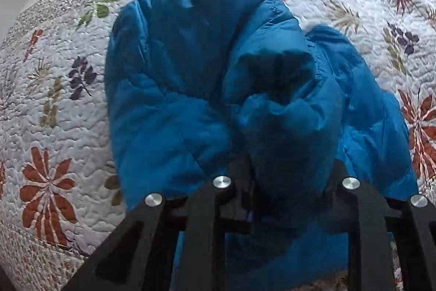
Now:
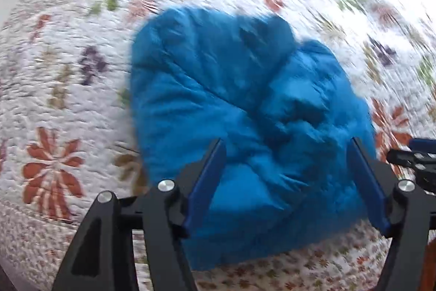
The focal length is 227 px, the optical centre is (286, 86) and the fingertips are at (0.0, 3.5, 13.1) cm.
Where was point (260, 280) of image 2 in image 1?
out of view
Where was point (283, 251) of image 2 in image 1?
[305, 281]
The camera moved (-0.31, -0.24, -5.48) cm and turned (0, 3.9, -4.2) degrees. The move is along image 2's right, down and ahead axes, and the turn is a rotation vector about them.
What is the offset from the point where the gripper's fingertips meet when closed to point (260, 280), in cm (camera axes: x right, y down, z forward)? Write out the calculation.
In image 1: out of view, so can't triangulate
Depth by eye: about 18.5 cm
Right of the camera: about -3.0 cm
Down from the camera: about 22.0 cm
Offset = (right, down, depth) - fingertips = (-3.0, 22.0, 18.5) - (0.0, 3.5, 13.1) = (-3.0, 18.5, 5.4) cm
Between the fingers? no
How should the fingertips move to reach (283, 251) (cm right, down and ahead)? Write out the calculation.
In image 1: (305, 281)
Lens distortion: too large to triangulate
Depth by eye: about 19.4 cm
Right of the camera: about -0.3 cm
Down from the camera: about 17.4 cm
Offset = (right, down, depth) - fingertips = (-0.3, 17.4, 19.4) - (0.0, 3.5, 13.1) = (-0.3, 13.9, 6.3) cm
Between the fingers? no
